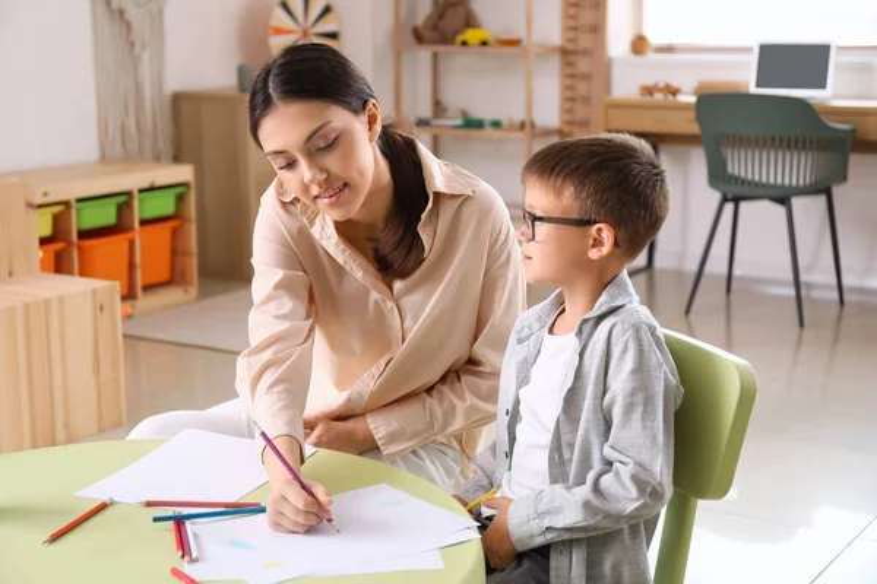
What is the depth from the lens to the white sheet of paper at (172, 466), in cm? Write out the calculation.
Edges: (81, 489), (264, 483)
Actual size across the view ≈ 21.0 cm
Size in pixels = sqrt((264 - 81)^2 + (489 - 483)^2) = 183 px
Focal length ≈ 1210 px
Depth = focal length * actual size / size in pixels = 1210 * 21.0 / 183 = 138.9 cm
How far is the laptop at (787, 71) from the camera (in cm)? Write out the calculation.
Edges: (751, 72), (832, 72)
Actual size across the view ≈ 33.0 cm
Size in pixels = 832 - 751 = 81 px
Depth = focal length * actual size / size in pixels = 1210 * 33.0 / 81 = 493.0 cm
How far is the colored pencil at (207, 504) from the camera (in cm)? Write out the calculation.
Edges: (140, 503), (260, 505)
Actual size across the view ≈ 12.7 cm
Size in pixels = sqrt((260 - 140)^2 + (505 - 503)^2) = 120 px
Depth = focal length * actual size / size in pixels = 1210 * 12.7 / 120 = 128.1 cm
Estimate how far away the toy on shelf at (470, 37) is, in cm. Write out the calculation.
Edges: (455, 38), (492, 38)
Actual size across the view ≈ 17.9 cm
Size in pixels = 492 - 455 = 37 px
Depth = focal length * actual size / size in pixels = 1210 * 17.9 / 37 = 585.4 cm
